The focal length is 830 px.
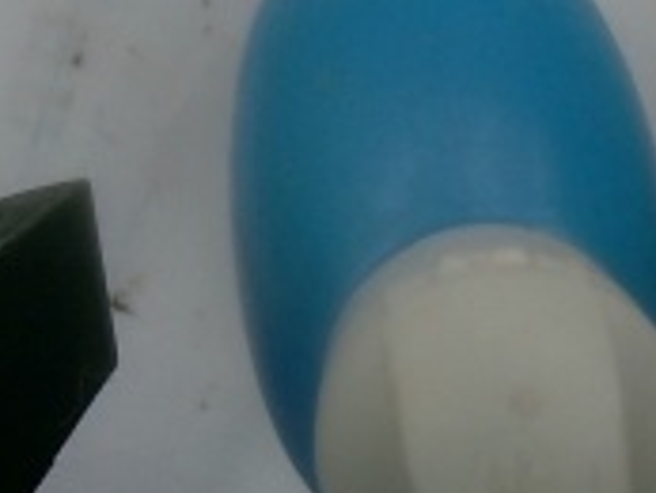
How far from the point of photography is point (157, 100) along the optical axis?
0.821 feet

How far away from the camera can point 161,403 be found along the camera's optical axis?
27.9 cm

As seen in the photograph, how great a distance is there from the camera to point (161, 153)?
0.836 ft

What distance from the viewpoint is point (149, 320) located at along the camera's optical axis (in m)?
0.27

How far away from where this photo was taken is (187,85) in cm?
24.8

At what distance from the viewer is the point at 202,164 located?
10.04 inches

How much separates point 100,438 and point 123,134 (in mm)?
101

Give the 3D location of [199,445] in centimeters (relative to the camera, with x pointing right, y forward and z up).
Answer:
(-4.1, 28.3, -6.5)

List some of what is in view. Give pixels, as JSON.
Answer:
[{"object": "blue bottle", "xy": [449, 123]}]

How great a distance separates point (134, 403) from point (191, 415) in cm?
1.8

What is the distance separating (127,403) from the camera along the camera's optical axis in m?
0.28

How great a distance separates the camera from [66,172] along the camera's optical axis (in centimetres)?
25.8

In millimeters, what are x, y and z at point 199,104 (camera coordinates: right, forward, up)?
(-38, 250, 43)
